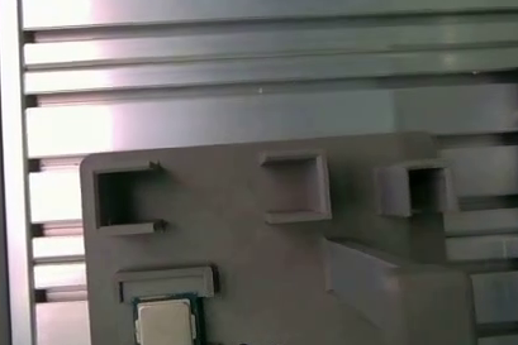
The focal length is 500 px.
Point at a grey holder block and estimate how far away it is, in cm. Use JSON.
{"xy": [418, 306], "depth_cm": 16.3}
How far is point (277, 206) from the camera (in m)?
0.30
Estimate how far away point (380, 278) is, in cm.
18.0
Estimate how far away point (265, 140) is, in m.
0.31
